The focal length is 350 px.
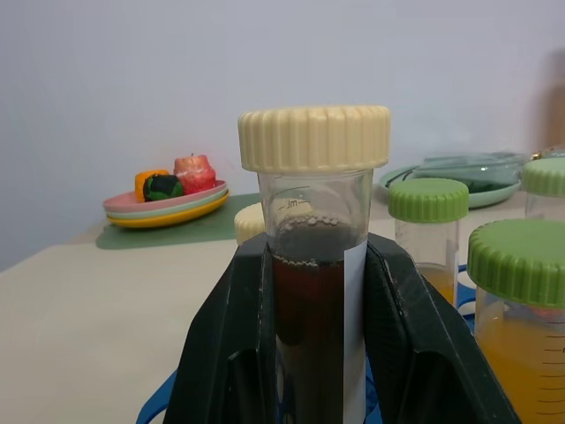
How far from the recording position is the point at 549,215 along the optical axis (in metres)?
0.159

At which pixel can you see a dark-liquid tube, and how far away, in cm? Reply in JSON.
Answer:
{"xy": [311, 292], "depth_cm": 7.7}

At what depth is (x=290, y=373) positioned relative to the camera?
0.085 metres

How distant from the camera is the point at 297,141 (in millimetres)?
67

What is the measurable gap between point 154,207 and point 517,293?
468 mm

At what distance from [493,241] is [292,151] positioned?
0.069m

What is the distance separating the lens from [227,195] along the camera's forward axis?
0.574 meters

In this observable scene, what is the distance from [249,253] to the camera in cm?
8.1

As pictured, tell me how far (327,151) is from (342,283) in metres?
0.029

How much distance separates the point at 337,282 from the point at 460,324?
25 millimetres

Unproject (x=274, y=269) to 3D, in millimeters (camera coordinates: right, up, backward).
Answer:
(-2, -13, -81)

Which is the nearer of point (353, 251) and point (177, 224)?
point (353, 251)

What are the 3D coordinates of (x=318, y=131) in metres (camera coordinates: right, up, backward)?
(0.007, 0.015, -0.066)

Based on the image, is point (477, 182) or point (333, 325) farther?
point (477, 182)

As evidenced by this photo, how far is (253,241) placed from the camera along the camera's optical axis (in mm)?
89

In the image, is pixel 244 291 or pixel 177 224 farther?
pixel 177 224

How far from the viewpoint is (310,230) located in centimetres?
7.5

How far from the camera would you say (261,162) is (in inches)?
2.84
